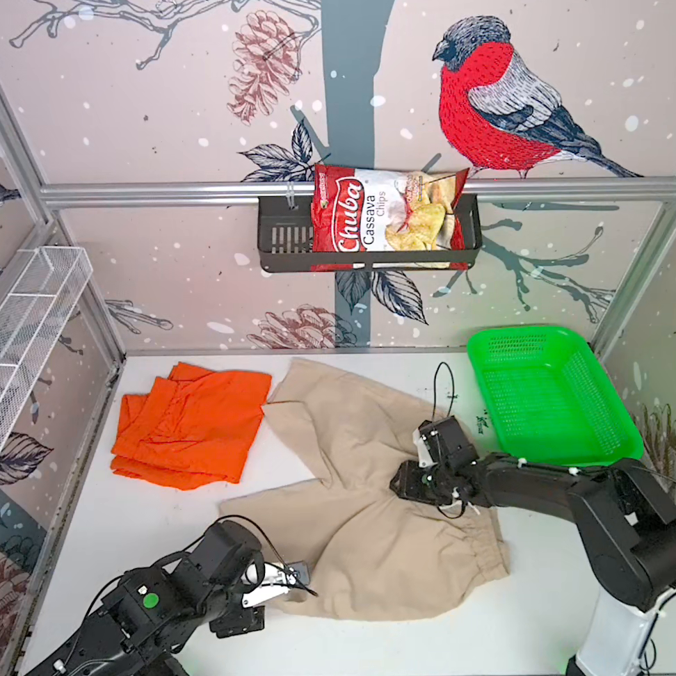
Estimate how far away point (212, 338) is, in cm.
124.0
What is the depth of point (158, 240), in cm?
104.5
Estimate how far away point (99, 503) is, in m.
0.991
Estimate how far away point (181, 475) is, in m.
0.986
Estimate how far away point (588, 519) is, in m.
0.513
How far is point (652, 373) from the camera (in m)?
1.090
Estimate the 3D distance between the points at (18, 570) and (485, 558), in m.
0.826
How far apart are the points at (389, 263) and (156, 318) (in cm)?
60.6
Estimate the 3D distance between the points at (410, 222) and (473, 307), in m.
0.379
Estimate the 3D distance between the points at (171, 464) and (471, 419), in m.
0.633
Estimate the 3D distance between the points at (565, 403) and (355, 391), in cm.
47.0
